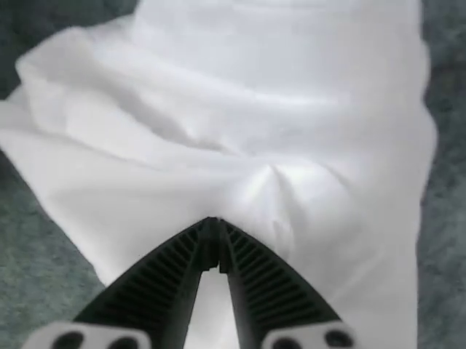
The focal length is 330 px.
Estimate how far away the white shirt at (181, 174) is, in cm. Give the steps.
Actual span: about 14.1 cm
Endpoints: (21, 174), (427, 174)
Span in the image = 427 - 21 = 406 px
Distance from the camera = focal length * actual span / span in the image = 330 * 14.1 / 406 = 11.5 cm
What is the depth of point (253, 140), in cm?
10.8
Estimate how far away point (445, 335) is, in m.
0.151
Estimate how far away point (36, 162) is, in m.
0.111
